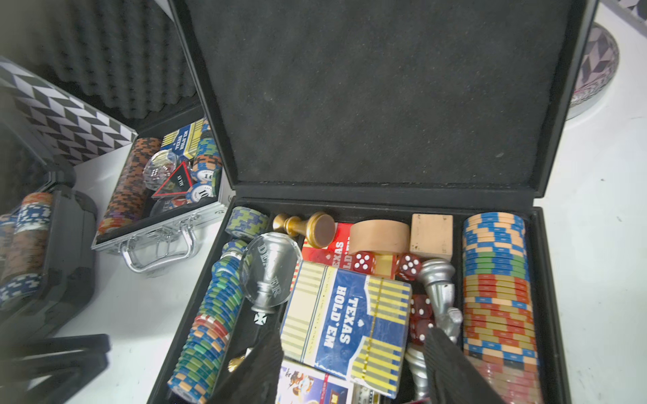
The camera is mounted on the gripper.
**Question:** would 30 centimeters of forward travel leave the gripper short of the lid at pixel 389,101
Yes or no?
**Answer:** no

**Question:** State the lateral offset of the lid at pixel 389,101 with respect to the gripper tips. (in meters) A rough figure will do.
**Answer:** 0.04 meters right

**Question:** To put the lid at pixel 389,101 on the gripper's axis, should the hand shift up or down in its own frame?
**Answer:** up

